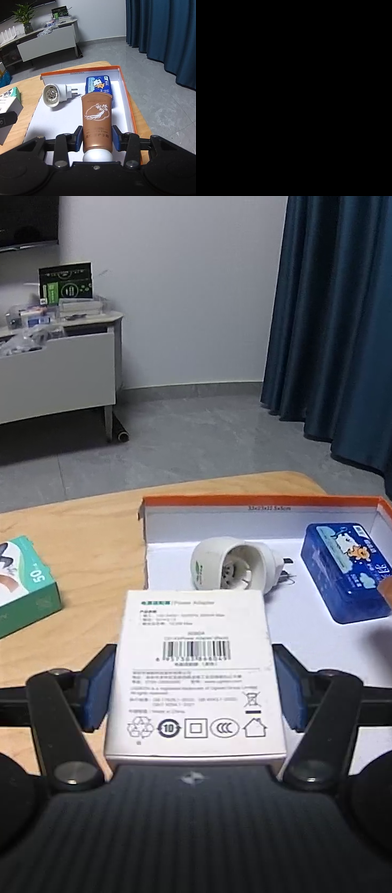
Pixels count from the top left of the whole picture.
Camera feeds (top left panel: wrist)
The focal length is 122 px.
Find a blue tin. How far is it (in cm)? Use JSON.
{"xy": [99, 84], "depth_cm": 28.4}
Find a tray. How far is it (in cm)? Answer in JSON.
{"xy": [79, 70], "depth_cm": 32.5}
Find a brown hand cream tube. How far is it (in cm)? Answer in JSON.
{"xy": [96, 115], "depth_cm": 14.4}
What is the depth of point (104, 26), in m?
1.497
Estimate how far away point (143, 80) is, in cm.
97.0
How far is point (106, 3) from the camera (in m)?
1.241
